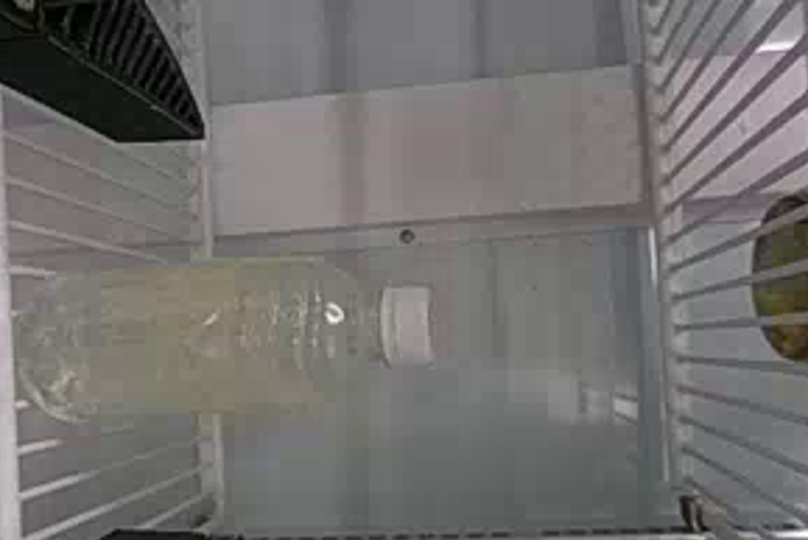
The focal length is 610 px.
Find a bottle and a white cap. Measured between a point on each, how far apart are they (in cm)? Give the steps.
Bottle: at (241, 334), depth ≈ 22.0 cm
White cap: at (406, 339), depth ≈ 22.5 cm
Gap across the image ≈ 5.9 cm
Depth gap = 22.5 - 22.0 = 0.5 cm
Total distance = √(gap across the image² + depth gap²) = √(5.9² + 0.5²) = 5.9 cm
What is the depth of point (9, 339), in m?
0.21
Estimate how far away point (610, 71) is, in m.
0.36
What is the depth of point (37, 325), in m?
0.23
